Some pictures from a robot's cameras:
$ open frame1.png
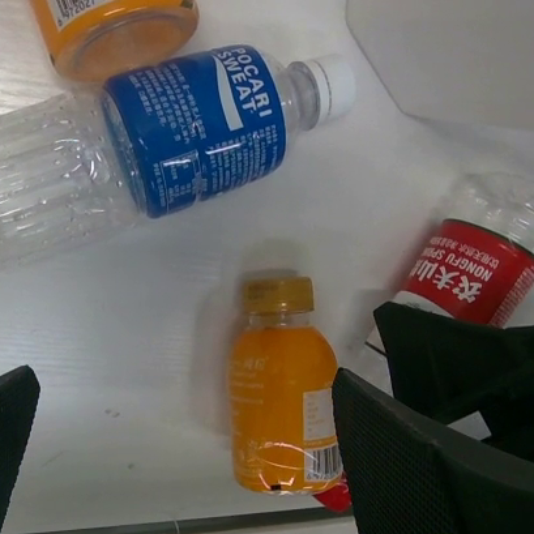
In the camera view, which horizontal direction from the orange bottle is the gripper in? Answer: Right.
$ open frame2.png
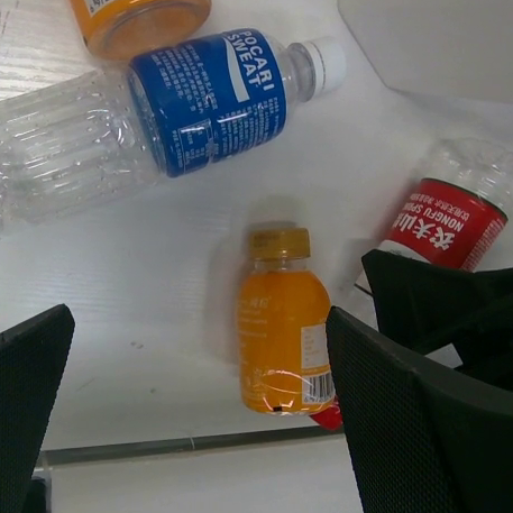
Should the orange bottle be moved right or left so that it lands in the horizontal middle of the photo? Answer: Right.
